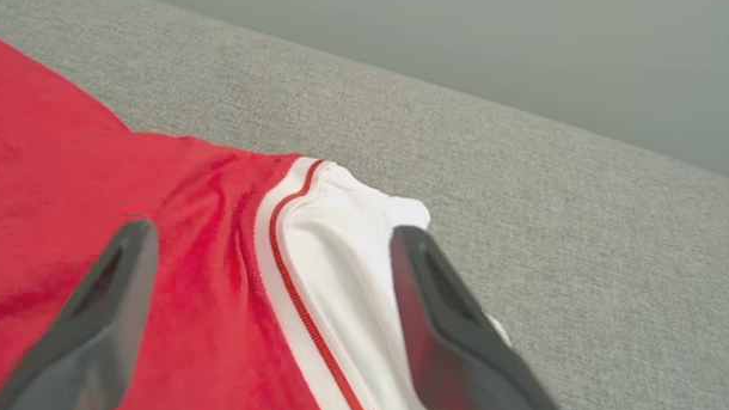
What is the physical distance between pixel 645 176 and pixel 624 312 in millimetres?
119

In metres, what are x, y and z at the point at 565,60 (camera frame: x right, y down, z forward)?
(0.165, -0.121, 0.525)

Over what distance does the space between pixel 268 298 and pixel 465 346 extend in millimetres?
121

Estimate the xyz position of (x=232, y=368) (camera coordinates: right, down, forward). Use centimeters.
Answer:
(-4.1, 5.2, 18.2)

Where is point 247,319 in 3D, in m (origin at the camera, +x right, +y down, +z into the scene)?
(-0.039, 0.038, 0.194)

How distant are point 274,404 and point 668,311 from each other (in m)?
0.196

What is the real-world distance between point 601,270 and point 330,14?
0.330 metres

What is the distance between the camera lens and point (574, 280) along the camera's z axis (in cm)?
28.4

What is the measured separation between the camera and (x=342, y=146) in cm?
29.3

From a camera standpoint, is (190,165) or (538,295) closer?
(190,165)

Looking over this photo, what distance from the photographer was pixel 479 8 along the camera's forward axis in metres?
0.502

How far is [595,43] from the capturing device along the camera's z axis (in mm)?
511

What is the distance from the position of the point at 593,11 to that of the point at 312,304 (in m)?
0.399

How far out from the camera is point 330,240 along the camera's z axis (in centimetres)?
20.8

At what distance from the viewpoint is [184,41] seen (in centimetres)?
31.7

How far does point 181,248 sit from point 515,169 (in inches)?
7.72

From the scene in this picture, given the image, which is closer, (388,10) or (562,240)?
(562,240)

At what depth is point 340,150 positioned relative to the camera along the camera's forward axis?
0.291 m

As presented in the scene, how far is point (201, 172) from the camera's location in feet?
0.717

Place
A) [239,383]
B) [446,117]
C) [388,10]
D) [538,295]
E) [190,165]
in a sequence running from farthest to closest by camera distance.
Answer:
[388,10] > [446,117] > [538,295] > [190,165] > [239,383]

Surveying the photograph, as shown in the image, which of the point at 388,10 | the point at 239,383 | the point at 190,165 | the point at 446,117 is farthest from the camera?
the point at 388,10

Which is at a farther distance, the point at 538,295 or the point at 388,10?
the point at 388,10

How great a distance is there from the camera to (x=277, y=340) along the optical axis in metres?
0.190
